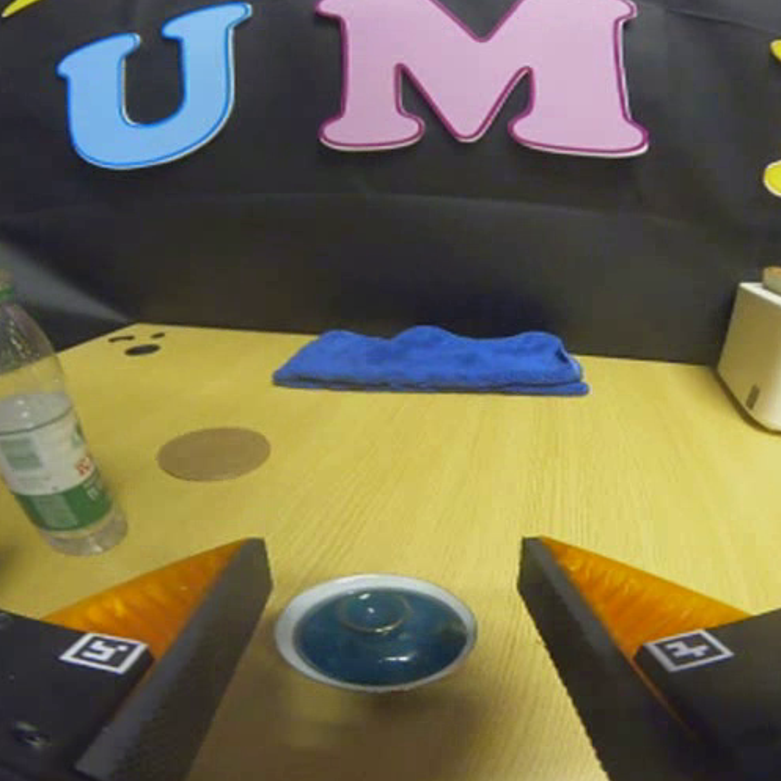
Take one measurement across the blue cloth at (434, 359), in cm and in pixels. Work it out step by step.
Real size ≈ 34.0 cm
Opposite edges: (295, 356), (577, 363)
Size in pixels = √((577 - 295)² + (363 - 356)²) = 282 px
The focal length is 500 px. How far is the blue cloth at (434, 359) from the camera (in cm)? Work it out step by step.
Depth = focal length · real size / size in pixels = 500 · 34.0 / 282 = 60.3 cm
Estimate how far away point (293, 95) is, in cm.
54.3
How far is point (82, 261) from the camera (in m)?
0.746
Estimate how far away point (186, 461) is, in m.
0.417
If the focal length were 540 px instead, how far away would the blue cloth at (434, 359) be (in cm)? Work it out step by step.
Depth = focal length · real size / size in pixels = 540 · 34.0 / 282 = 65.1 cm
